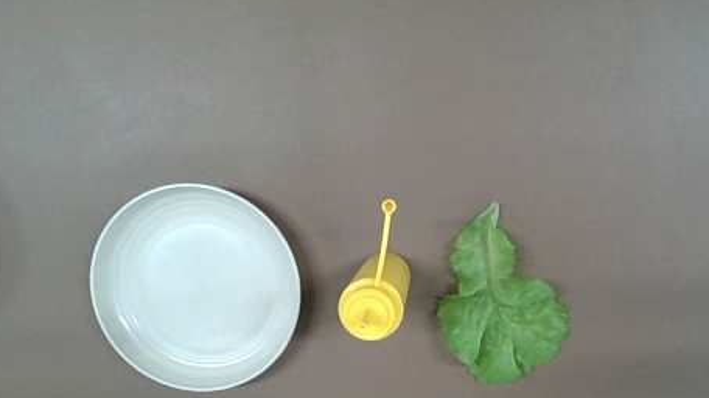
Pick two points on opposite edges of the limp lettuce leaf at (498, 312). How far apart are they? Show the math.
Actual size: about 14.3 cm
Edges: (453, 246), (535, 367)
Apparent size = sqrt((535 - 453)^2 + (367 - 246)^2) = 146 px
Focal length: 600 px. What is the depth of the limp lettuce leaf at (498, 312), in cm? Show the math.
Distance from the camera = focal length * actual size / apparent size = 600 * 14.3 / 146 = 58.8 cm
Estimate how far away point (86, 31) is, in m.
0.548
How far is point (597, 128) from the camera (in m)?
0.552
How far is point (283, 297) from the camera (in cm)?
57.4
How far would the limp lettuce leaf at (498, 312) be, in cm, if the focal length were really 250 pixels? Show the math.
Distance from the camera = focal length * actual size / apparent size = 250 * 14.3 / 146 = 24.5 cm
